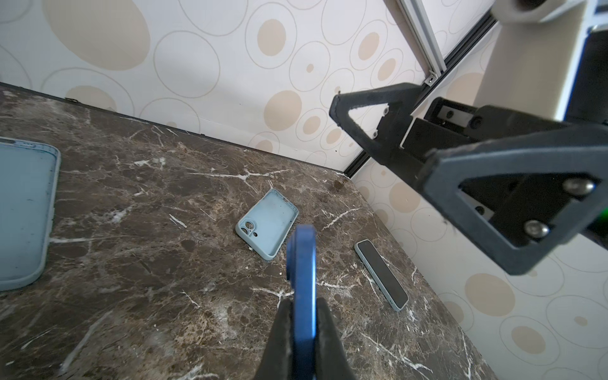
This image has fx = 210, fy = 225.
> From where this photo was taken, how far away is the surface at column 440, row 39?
60.0 cm
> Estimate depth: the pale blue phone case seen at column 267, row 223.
36.9 cm
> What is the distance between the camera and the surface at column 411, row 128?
19.0 cm
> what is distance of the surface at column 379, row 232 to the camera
64.6 cm
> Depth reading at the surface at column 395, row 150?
19.5 cm
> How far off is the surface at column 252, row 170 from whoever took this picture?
45.3 cm
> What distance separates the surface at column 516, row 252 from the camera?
9.9 cm
